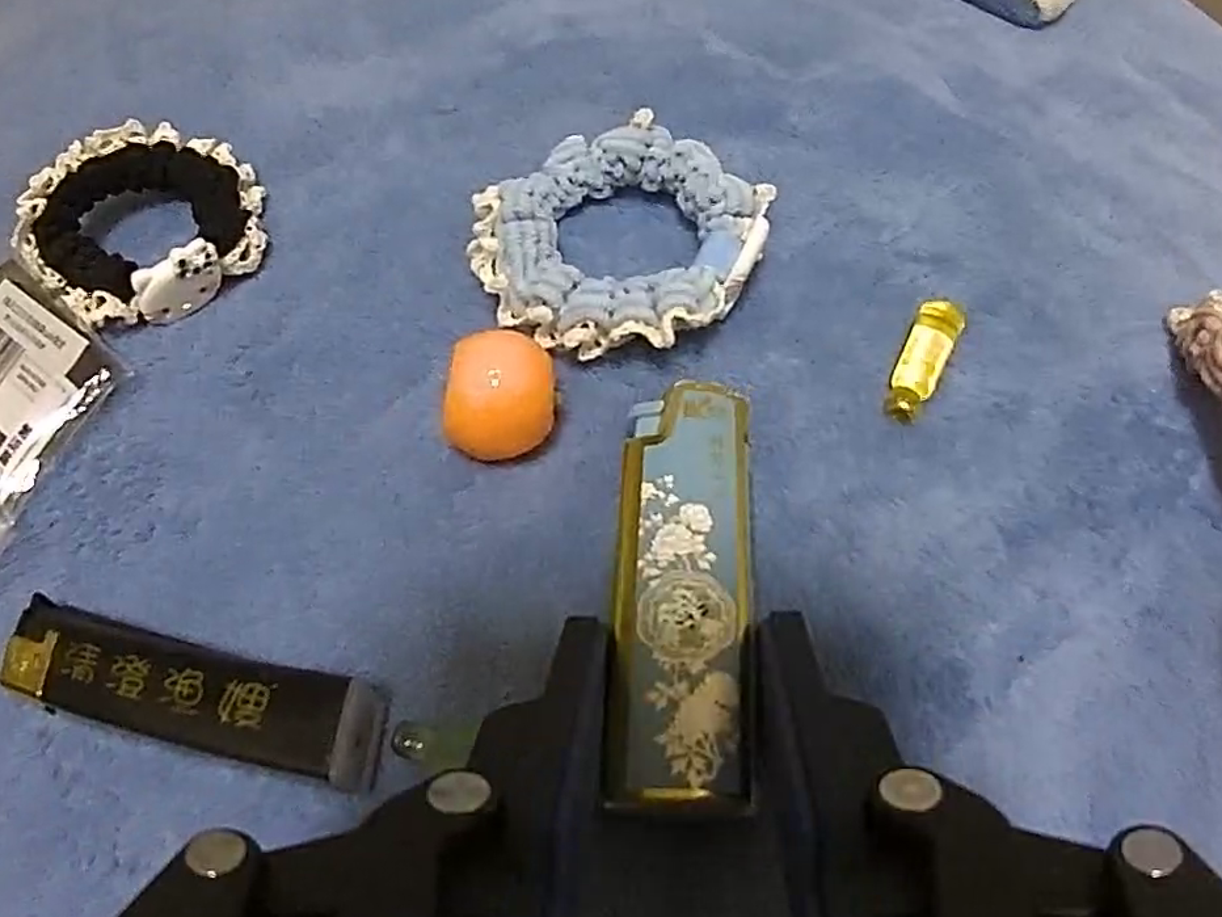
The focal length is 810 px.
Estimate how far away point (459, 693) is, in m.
0.125
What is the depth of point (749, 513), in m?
0.132
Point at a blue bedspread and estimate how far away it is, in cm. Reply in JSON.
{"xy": [1066, 584], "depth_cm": 14.2}
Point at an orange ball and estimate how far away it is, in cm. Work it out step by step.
Pixel: (497, 395)
Edge pixels: (498, 329), (498, 461)
Span in the image = 461 - 329 = 132 px
Real span ≈ 2.3 cm
Distance = focal length * real span / span in the image = 810 * 2.3 / 132 = 14.1 cm
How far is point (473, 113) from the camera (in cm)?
21.1
